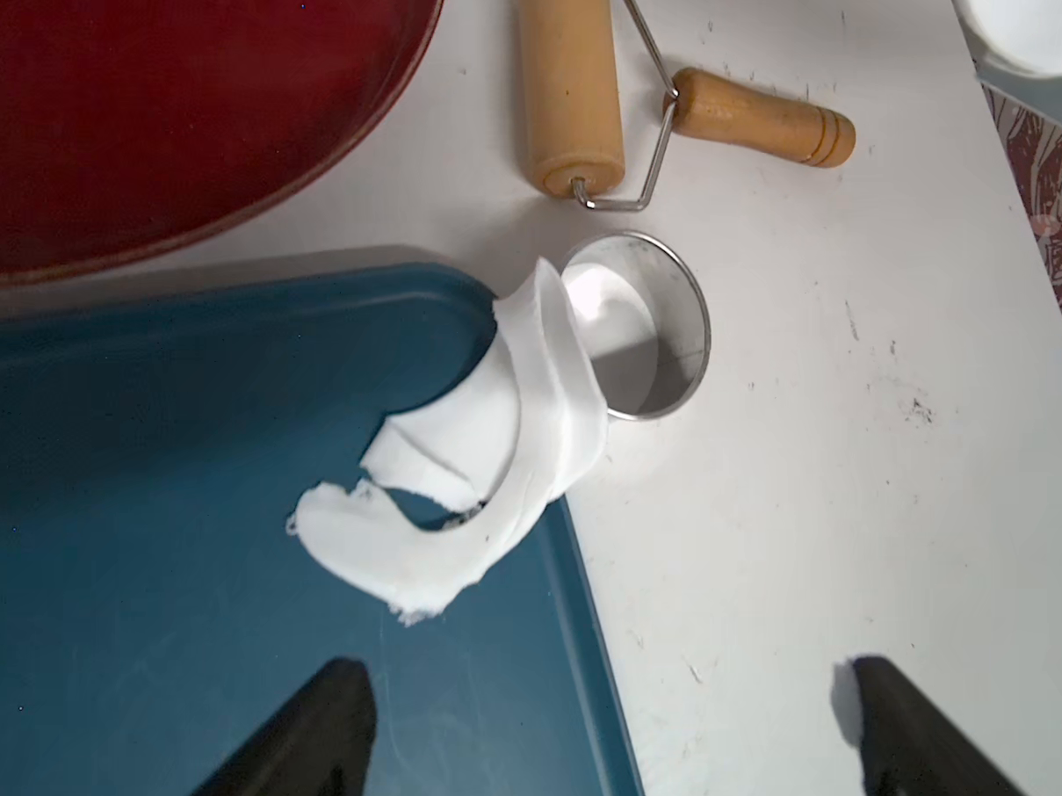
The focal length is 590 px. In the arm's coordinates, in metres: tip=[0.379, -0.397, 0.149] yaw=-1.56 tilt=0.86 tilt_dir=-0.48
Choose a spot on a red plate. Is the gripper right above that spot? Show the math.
Red plate: pixel (101, 29)
Going straight down, the gripper lands at: (444, 595)
Gap right in the picture ≈ -0.120 m
Gap up in the picture ≈ 0.168 m
Picture right, in the arm's axes = (cos(yaw), sin(yaw)) = (cos(-1.56), sin(-1.56)) = (0.011, -1.000)
Picture up, in the arm's axes = (-sin(yaw), cos(yaw)) = (1.000, 0.011)
Move = gap right · picture right + gap up · picture up = -0.120 · (0.011, -1.000) + 0.168 · (1.000, 0.011) = (0.167, 0.122) m
Goal = tip + move = (0.379, -0.397) + (0.167, 0.122) = (0.546, -0.275) m
Distance to move = √(0.167² + 0.122²) = 0.207 m
Lined up (within 0.02 m)? 0.207 ≥ 0.02, so no
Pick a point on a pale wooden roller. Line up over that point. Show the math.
Pale wooden roller: pixel (575, 139)
Going straight down, the gripper lands at: (444, 595)
Gap right in the picture ≈ 0.033 m
Gap up in the picture ≈ 0.155 m
Picture right, in the arm's axes = (cos(yaw), sin(yaw)) = (cos(-1.56), sin(-1.56)) = (0.011, -1.000)
Picture up, in the arm's axes = (-sin(yaw), cos(yaw)) = (1.000, 0.011)
Move = gap right · picture right + gap up · picture up = 0.033 · (0.011, -1.000) + 0.155 · (1.000, 0.011) = (0.155, -0.031) m
Goal = tip + move = (0.379, -0.397) + (0.155, -0.031) = (0.534, -0.428) m
Distance to move = √(0.155² + (-0.031)²) = 0.158 m
Lined up before the move (within 0.02 m)? 0.158 ≥ 0.02, so no
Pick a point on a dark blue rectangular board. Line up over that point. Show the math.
Dark blue rectangular board: pixel (60, 607)
Going straight down, the gripper lands at: (444, 595)
Gap right in the picture ≈ -0.101 m
Gap up in the picture ≈ 0.002 m
Picture right, in the arm's axes = (cos(yaw), sin(yaw)) = (cos(-1.56), sin(-1.56)) = (0.011, -1.000)
Picture up, in the arm's axes = (-sin(yaw), cos(yaw)) = (1.000, 0.011)
Move = gap right · picture right + gap up · picture up = -0.101 · (0.011, -1.000) + 0.002 · (1.000, 0.011) = (0.001, 0.101) m
Goal = tip + move = (0.379, -0.397) + (0.001, 0.101) = (0.380, -0.296) m
Distance to move = √(0.001² + 0.101²) = 0.101 m
Lined up before the move (within 0.02 m)? 0.101 ≥ 0.02, so no
